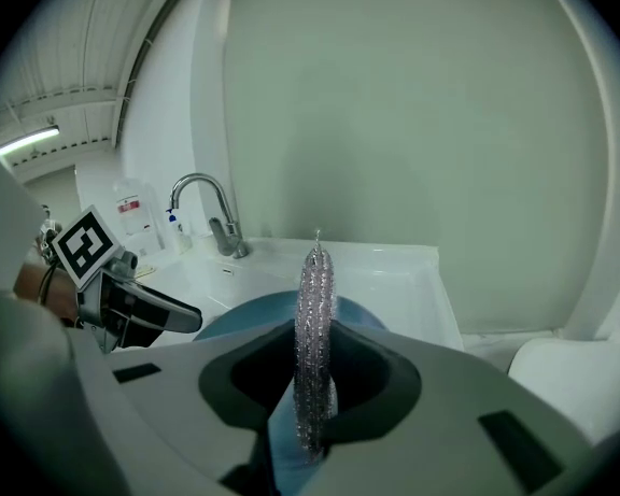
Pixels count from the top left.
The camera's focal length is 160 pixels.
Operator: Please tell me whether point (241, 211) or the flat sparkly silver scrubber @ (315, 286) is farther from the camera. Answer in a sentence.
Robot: The farther one is point (241, 211).
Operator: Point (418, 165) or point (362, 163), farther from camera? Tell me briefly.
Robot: Point (362, 163), I'd say.
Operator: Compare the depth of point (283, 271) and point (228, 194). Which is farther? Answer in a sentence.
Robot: Point (228, 194) is deeper.
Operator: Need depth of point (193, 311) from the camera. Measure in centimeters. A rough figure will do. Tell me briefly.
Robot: Roughly 17 cm from the viewpoint.
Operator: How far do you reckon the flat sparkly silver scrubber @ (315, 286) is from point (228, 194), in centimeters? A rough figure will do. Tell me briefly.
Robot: 73 cm
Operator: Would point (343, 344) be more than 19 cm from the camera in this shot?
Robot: no
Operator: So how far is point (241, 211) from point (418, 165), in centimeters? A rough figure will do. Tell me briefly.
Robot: Best guess: 68 cm.
